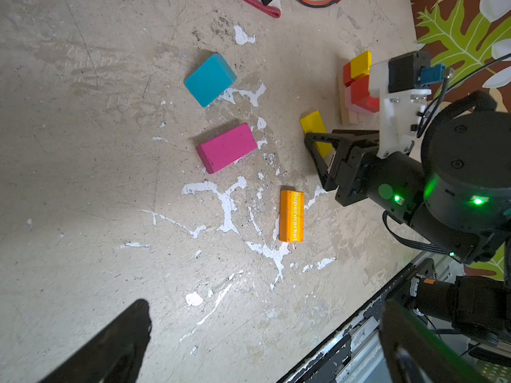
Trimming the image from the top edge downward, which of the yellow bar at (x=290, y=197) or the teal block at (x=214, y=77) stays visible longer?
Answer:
the yellow bar
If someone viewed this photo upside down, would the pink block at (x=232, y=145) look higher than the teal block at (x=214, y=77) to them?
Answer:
yes
